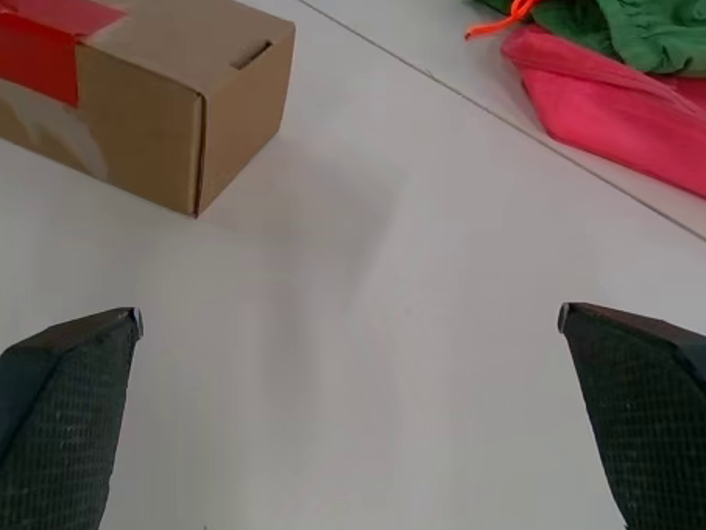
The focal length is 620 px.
**Distance of the surface at column 658, row 67 from the lens?**
45.7 centimetres

**Depth reading at the surface at column 349, row 365?**
21.5 centimetres

**Is it more than 10 centimetres from the camera to the surface at column 52, row 203?**
yes

**Looking at this photo, what's the depth of the surface at column 67, row 123?**
22.8 centimetres

**Which has the larger distance to the camera, the surface at column 295, row 307 or the surface at column 705, row 512?**
the surface at column 295, row 307

**How distant is the surface at column 52, row 203 from the surface at column 658, row 67?**
42.1 centimetres

